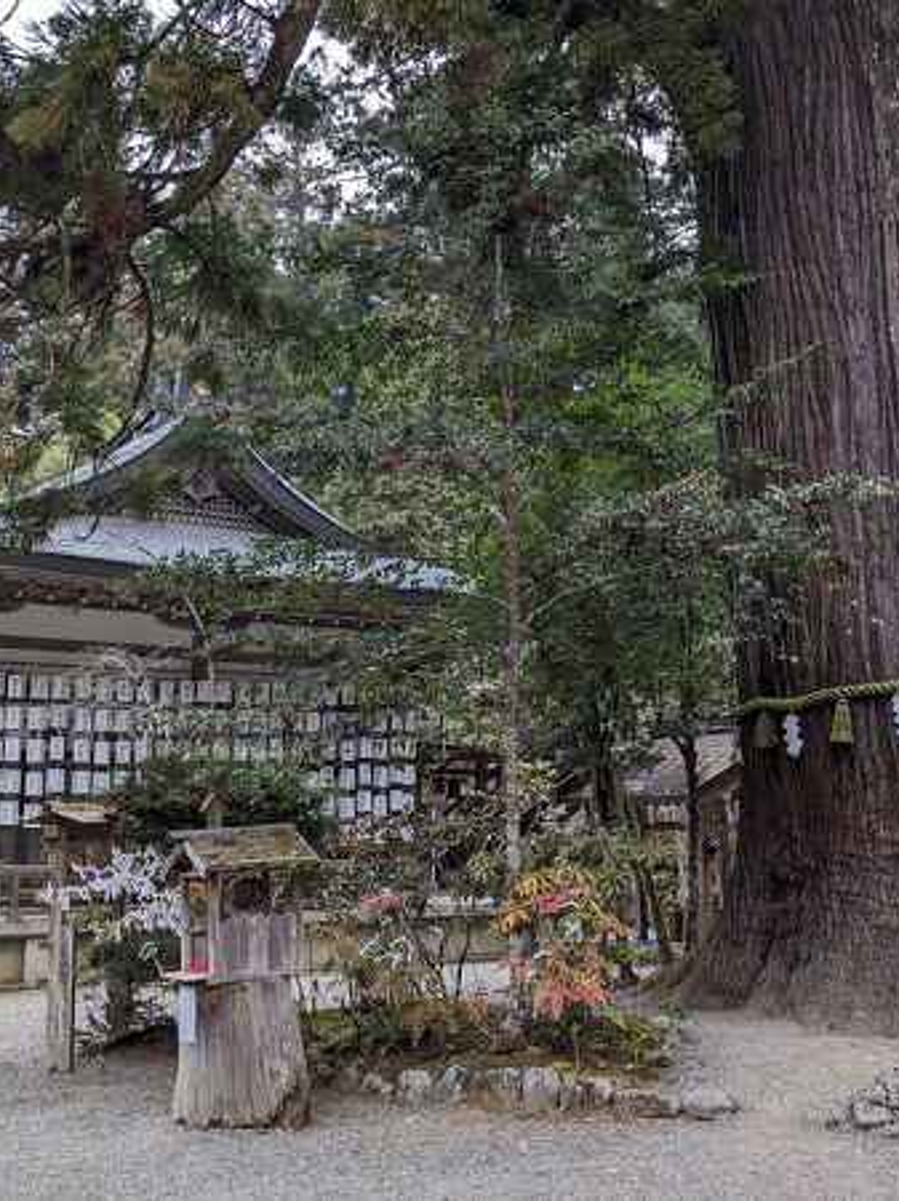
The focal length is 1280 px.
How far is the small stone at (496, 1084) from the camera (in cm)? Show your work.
Endpoints: (470, 1081), (523, 1081)
Actual size ≈ 20.0 cm
Size in pixels = 523 - 470 = 53 px
Distance = focal length × actual size / size in pixels = 1280 × 20.0 / 53 = 483.0 cm
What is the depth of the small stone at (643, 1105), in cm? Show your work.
Endpoints: (613, 1102), (682, 1106)
Actual size ≈ 24.6 cm
Size in pixels = √((682 - 613)² + (1106 - 1102)²) = 69 px
Distance = focal length × actual size / size in pixels = 1280 × 24.6 / 69 = 456.3 cm
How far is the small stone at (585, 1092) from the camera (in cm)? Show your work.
Endpoints: (562, 1094), (615, 1094)
Actual size ≈ 19.2 cm
Size in pixels = 615 - 562 = 53 px
Distance = focal length × actual size / size in pixels = 1280 × 19.2 / 53 = 463.7 cm
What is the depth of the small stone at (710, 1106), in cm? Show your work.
Endpoints: (680, 1104), (740, 1104)
Actual size ≈ 21.0 cm
Size in pixels = 740 - 680 = 60 px
Distance = focal length × actual size / size in pixels = 1280 × 21.0 / 60 = 448.0 cm
